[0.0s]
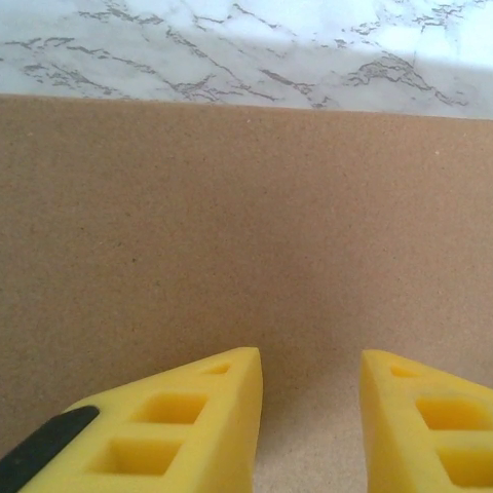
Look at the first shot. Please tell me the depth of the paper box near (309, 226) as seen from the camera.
4.0 in.

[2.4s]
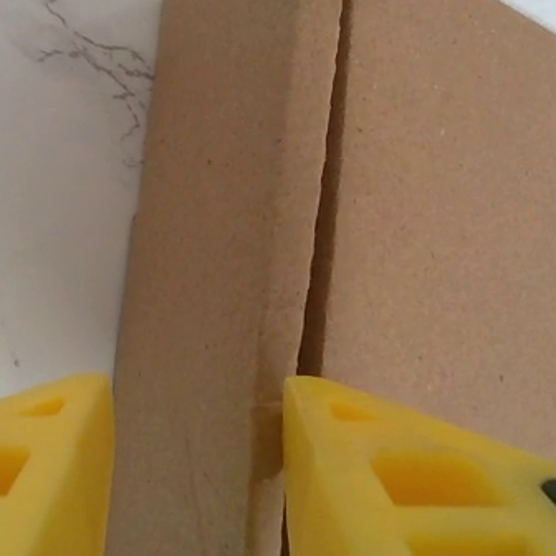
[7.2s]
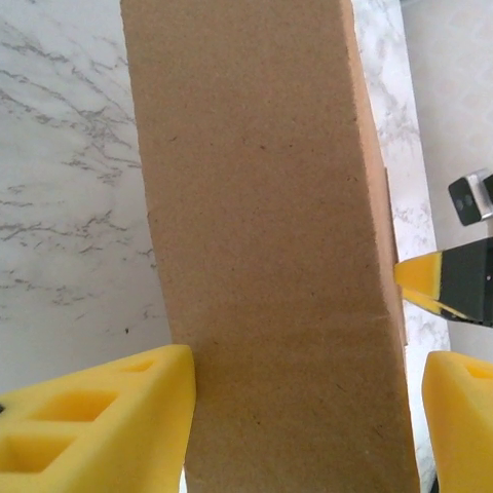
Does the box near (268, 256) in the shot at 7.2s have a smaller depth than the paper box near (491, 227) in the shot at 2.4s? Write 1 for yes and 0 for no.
1

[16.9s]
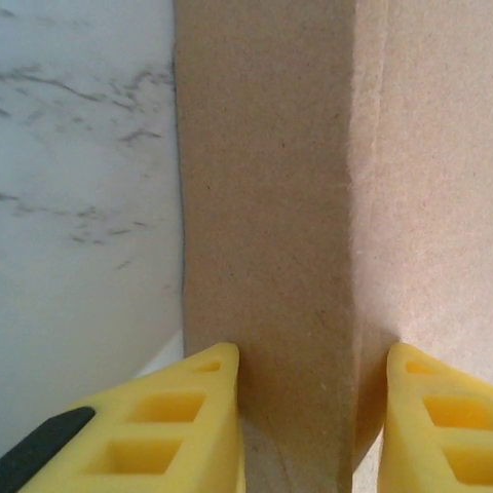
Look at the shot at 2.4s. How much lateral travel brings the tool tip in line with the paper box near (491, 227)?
2.1 in right.

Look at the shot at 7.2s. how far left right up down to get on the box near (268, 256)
0.4 in left, 1.1 in up.

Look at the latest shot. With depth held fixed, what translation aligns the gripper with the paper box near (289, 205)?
0.2 in left, 1.6 in up.

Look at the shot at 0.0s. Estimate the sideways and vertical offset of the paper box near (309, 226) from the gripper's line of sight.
0.0 in left, 1.0 in up.

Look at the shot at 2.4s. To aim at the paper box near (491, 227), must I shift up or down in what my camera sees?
Up.

